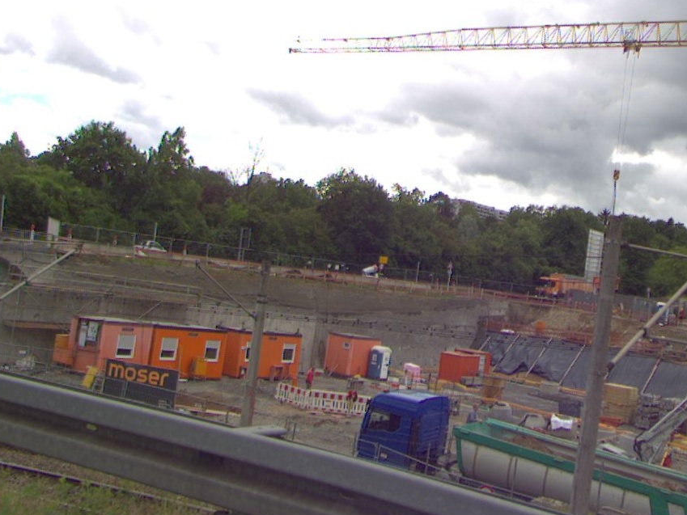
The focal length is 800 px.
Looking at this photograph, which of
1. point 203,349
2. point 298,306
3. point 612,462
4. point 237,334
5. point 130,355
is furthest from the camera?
point 298,306

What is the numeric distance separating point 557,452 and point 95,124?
6250 centimetres

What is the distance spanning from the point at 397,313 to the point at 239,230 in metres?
19.9

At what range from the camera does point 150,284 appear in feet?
184

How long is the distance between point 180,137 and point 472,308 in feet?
109

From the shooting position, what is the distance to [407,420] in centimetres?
2638

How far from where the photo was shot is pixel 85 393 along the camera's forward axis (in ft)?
124

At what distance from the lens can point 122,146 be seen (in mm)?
78471

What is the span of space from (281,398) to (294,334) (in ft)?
56.8

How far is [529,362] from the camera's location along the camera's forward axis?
70.8 m

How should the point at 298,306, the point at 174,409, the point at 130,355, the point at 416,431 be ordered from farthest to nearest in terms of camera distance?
the point at 298,306 → the point at 130,355 → the point at 174,409 → the point at 416,431

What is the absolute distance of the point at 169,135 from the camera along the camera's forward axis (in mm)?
82646

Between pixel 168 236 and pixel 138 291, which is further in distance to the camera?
pixel 168 236

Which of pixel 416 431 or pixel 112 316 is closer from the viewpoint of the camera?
pixel 416 431

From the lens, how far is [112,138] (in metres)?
77.3

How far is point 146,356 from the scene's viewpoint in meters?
43.7

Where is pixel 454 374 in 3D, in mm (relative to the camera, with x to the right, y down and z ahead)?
(8880, 9009, 62761)

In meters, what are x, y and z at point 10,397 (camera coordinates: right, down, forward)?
(-13.93, 5.80, 36.29)

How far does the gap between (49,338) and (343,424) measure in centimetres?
1838

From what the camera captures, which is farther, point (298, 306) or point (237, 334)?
point (298, 306)

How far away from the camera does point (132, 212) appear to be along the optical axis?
245 ft

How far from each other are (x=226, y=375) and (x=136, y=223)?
91.1ft

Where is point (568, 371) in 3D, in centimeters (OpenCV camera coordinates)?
(1973, 961, 6767)
